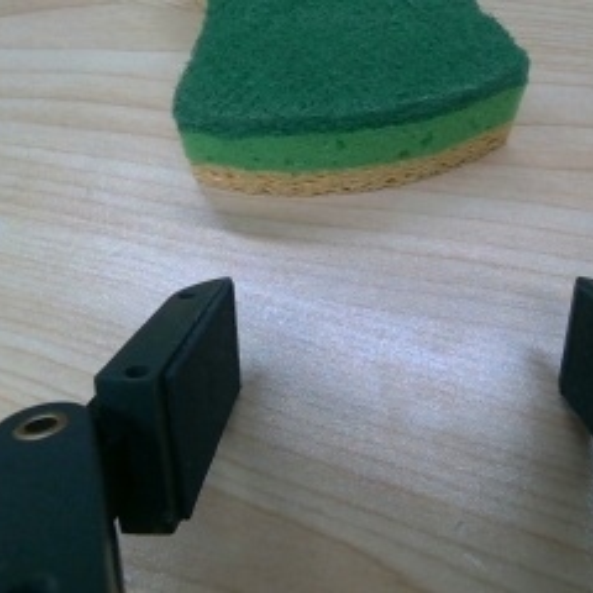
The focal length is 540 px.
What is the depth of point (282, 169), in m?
0.117
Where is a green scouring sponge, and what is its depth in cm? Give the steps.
Pixel: (344, 95)
Opposite edges: (176, 97), (520, 97)
Apparent span = 520 - 176 = 344 px
True span ≈ 7.4 cm
Distance from the camera = focal length × true span / apparent span = 540 × 7.4 / 344 = 11.6 cm
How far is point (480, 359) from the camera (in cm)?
11.0
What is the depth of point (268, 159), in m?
0.114
